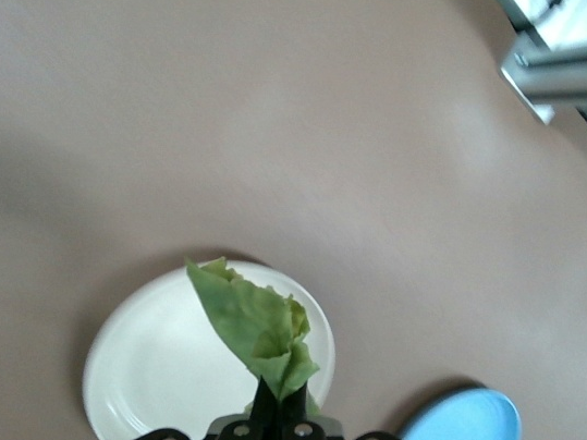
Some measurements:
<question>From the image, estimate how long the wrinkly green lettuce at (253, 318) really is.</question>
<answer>roughly 6 centimetres</answer>
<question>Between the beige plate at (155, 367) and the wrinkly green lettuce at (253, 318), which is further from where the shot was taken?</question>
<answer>the beige plate</answer>
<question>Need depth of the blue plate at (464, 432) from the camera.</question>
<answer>roughly 51 centimetres</answer>
